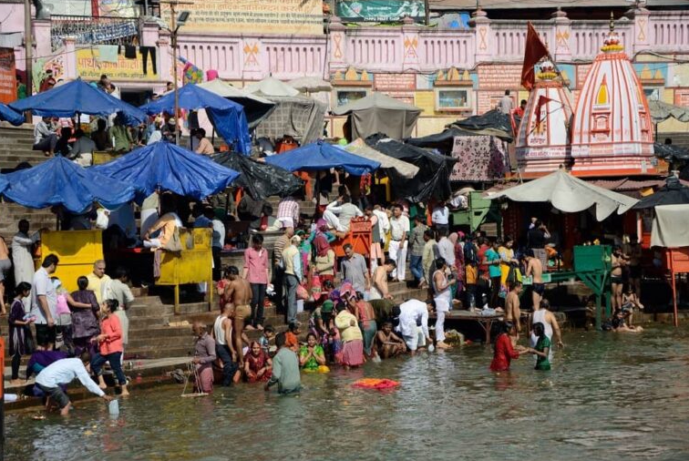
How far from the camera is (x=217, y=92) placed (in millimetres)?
28146

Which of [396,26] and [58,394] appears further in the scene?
[396,26]

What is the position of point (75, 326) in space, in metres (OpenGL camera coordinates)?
(-3.58, -1.28, -17.56)

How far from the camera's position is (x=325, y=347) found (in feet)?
66.8

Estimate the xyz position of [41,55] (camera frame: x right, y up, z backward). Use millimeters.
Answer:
(-7233, 4187, -31541)

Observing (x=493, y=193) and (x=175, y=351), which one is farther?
(x=493, y=193)

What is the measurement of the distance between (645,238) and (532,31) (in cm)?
668

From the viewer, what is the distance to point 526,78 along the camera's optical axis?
1238 inches

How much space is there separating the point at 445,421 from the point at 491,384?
8.92ft

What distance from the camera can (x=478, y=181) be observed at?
30202mm

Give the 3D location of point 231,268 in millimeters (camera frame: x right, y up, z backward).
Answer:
(-1657, -557, -19454)

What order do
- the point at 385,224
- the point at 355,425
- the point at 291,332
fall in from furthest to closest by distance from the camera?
1. the point at 385,224
2. the point at 291,332
3. the point at 355,425

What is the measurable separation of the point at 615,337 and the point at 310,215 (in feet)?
21.9

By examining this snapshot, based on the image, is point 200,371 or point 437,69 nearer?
point 200,371

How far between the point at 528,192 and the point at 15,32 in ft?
43.6

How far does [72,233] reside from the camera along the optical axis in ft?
64.5

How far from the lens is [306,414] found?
651 inches

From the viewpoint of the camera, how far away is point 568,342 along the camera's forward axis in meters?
23.3

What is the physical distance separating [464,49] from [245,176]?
14269 millimetres

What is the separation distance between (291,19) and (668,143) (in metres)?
10.4

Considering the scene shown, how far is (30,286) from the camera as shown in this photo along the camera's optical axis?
1788cm

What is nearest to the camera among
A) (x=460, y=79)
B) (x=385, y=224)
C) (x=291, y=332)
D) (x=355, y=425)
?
(x=355, y=425)

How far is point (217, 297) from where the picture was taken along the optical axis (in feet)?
69.2
